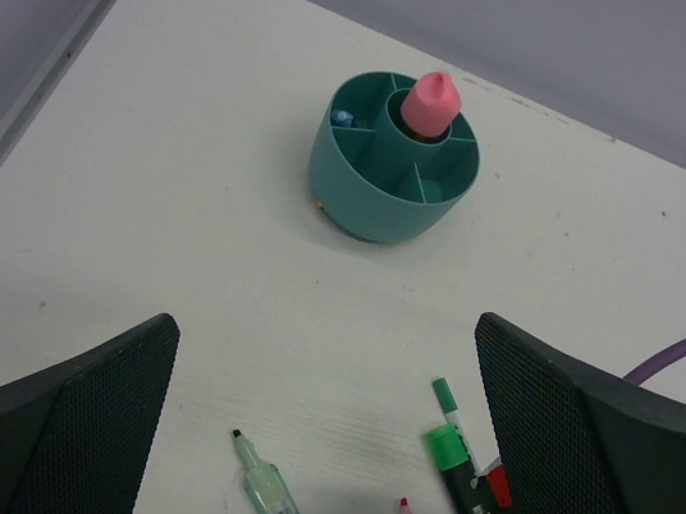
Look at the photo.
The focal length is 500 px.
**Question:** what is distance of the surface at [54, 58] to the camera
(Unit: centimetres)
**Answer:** I'd estimate 49.7 centimetres.

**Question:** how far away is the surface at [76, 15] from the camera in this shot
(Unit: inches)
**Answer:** Around 21.1 inches.

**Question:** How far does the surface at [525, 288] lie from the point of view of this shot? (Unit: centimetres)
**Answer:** Somewhere near 54.0 centimetres.

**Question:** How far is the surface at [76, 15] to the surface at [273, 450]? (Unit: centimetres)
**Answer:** About 49.3 centimetres.

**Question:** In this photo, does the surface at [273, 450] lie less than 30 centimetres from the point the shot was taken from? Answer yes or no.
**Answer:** no

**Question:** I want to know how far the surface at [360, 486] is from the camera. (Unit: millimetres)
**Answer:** It's about 395 millimetres away.

